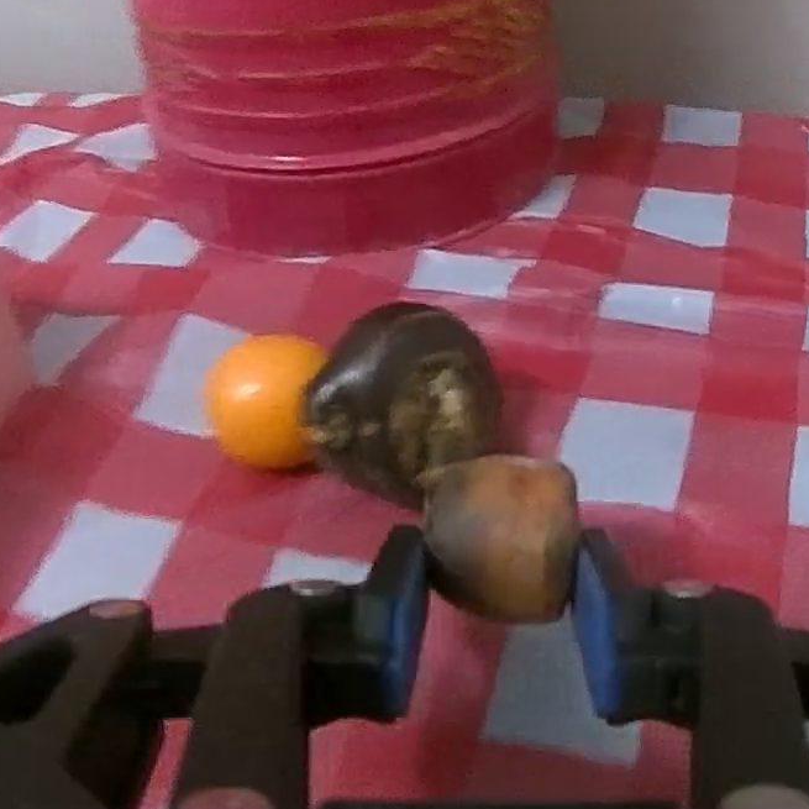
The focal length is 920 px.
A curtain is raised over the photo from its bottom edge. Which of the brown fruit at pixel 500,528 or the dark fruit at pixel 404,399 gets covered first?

the brown fruit

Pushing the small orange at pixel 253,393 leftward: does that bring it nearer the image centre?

no

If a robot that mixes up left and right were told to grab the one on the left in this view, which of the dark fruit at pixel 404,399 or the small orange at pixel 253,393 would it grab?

the dark fruit

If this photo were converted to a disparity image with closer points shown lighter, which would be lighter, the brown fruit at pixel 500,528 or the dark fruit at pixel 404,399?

the brown fruit

